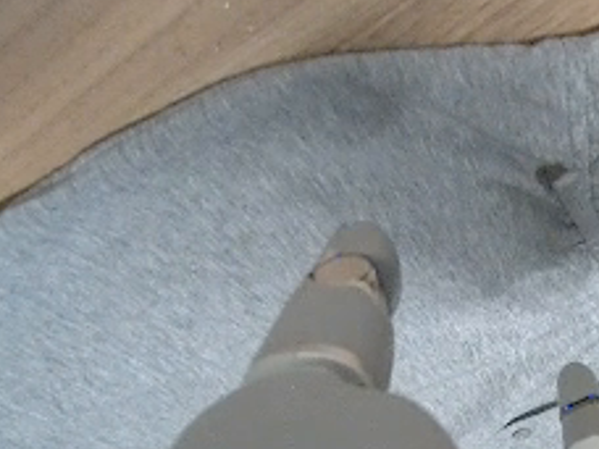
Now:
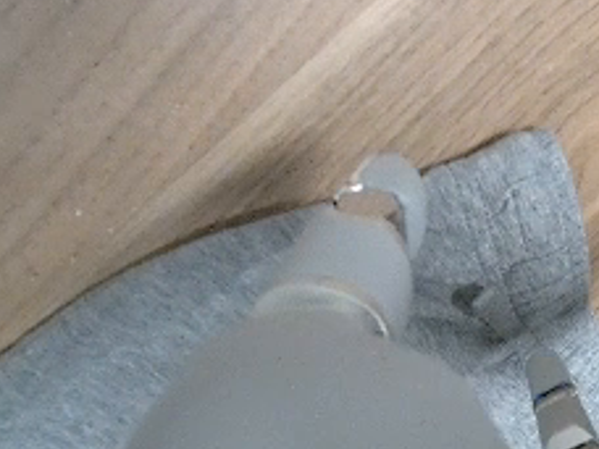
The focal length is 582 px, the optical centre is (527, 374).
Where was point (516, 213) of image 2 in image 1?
out of view
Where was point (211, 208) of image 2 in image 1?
[339, 29]
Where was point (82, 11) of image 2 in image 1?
out of view
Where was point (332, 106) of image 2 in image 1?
out of view
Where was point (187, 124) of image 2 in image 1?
out of view
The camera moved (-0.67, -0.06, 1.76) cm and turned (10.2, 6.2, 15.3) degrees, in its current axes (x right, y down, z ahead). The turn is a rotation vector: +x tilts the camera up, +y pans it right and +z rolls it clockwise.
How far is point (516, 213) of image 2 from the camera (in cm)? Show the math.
In image 1: out of view, so can't triangulate
Depth by eye ~ 20.2 cm
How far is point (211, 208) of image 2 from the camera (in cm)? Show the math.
In image 1: (339, 29)
Lens distortion: small, but non-square pixels can throw off triangulation
Depth by eye ~ 17.1 cm
